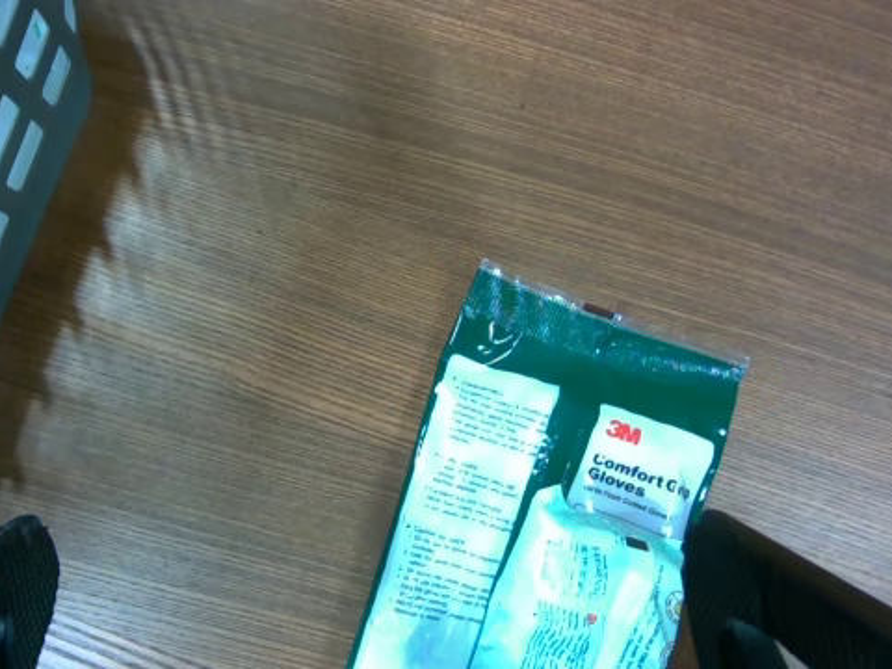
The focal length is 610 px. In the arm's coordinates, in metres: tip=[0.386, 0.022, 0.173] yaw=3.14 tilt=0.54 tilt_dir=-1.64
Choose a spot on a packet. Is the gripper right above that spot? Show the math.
Packet: pixel (569, 445)
Going straight down, the gripper lands at: (353, 442)
Error right in the image ≈ 0.097 m
Error up in the image ≈ 0.000 m
Image right, in the arm's axes = (cos(yaw), sin(yaw)) = (cos(3.14), sin(3.14)) = (-1.000, 0.002)
Image up, in the arm's axes = (-sin(yaw), cos(yaw)) = (-0.002, -1.000)
Move = error right · image right + error up · image up = 0.097 · (-1.000, 0.002) + 0.000 · (-0.002, -1.000) = (-0.097, 0.000) m
New position = tip + move = (0.386, 0.022) + (-0.097, 0.000) = (0.289, 0.022) m
Distance to move = √((-0.097)² + 0.000²) = 0.097 m
Lined up (within 0.02 m)? 0.097 ≥ 0.02, so no
